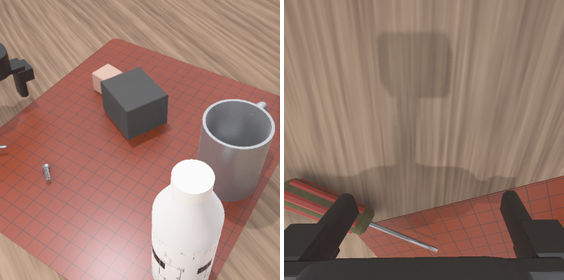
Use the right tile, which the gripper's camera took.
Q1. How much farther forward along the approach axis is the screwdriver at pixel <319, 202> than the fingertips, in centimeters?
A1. approximately 0.7 centimeters

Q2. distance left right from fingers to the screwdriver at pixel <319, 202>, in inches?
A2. left 3.6 inches

